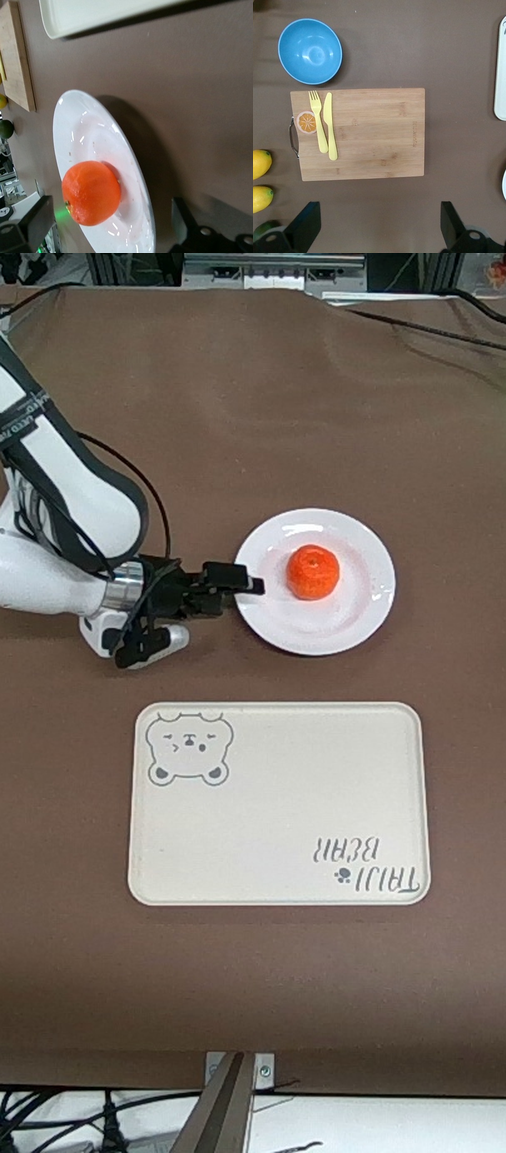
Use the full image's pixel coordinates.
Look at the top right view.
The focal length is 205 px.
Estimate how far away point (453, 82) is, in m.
0.524
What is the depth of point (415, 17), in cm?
48.4
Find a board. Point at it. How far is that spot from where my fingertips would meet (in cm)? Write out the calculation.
Where the fingertips would meet: pixel (381, 206), depth ≈ 16.4 cm
Board: pixel (360, 134), depth ≈ 52.7 cm
Ahead = object depth - fingertip depth = 52.7 - 16.4 = 36.3 cm
Right of the fingertips ≈ -7.6 cm
Down from the fingertips ≈ -4.7 cm
Distance = sqrt(ahead^2 + right^2 + down^2) = sqrt(36.3^2 + (-7.6)^2 + (-4.7)^2) = 37.4 cm
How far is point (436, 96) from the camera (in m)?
0.529
